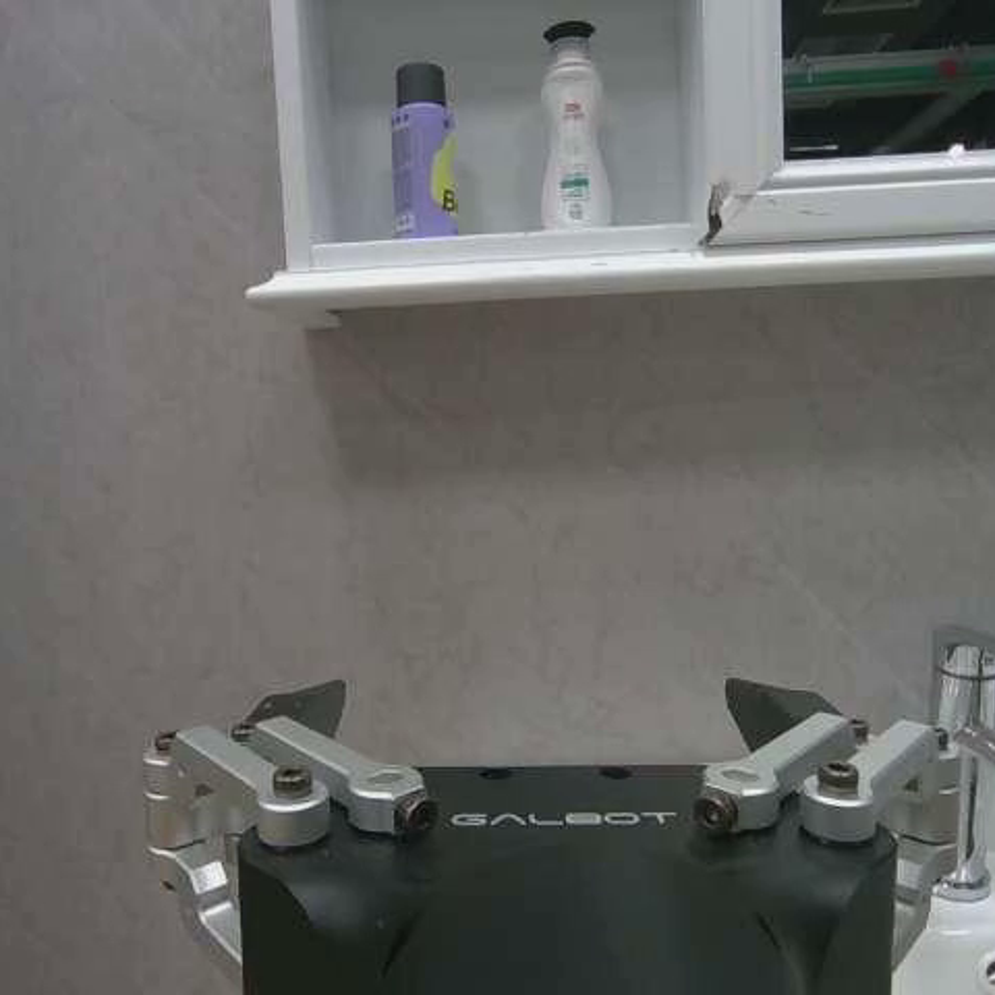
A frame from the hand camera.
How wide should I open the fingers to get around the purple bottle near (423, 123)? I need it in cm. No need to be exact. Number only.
4
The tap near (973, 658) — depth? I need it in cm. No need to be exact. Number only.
54
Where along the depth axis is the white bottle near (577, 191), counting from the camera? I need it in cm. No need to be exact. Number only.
56
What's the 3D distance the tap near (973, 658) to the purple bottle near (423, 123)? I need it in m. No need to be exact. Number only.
0.52
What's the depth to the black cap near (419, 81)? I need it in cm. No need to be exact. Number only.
55
